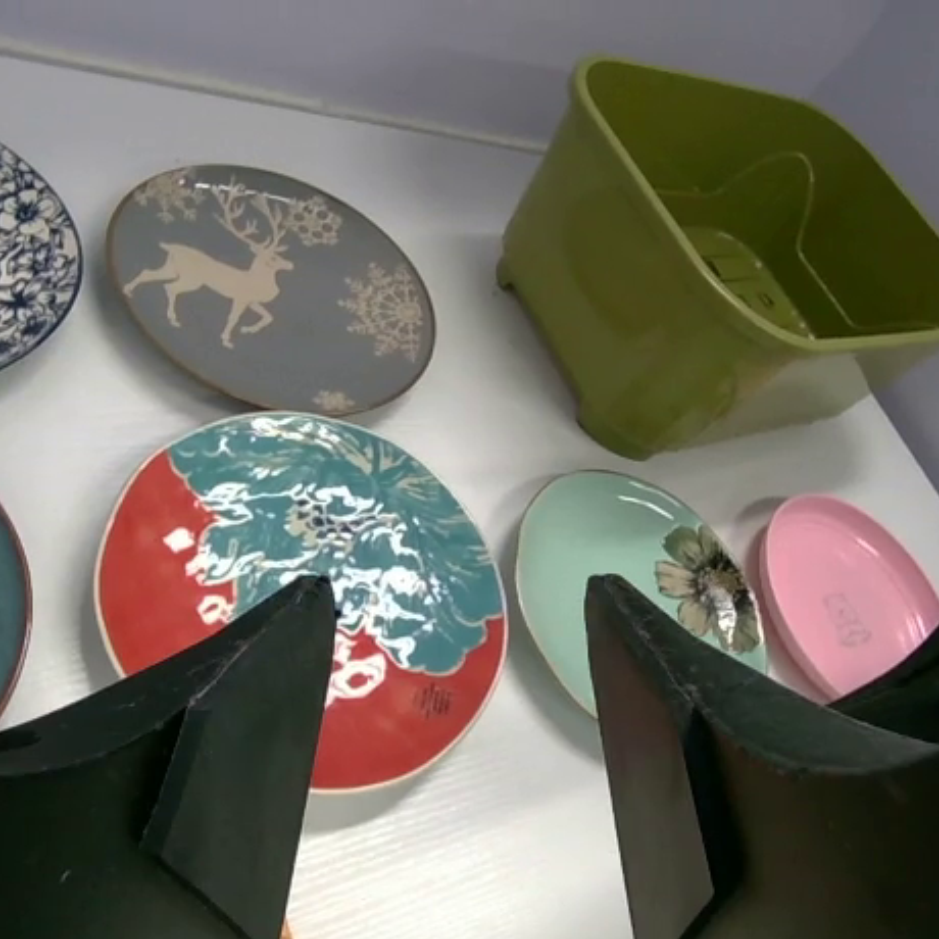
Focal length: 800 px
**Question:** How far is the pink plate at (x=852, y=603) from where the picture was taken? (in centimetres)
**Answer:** Close to 63.5 cm.

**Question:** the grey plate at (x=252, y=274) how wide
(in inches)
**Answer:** It's about 8.2 in across.

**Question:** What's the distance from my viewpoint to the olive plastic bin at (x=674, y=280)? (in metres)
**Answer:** About 0.490 m from the camera.

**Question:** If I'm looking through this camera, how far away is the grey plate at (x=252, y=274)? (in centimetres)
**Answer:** It's 52.1 cm away.

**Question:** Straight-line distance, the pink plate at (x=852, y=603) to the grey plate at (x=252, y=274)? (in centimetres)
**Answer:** approx 51.4 cm

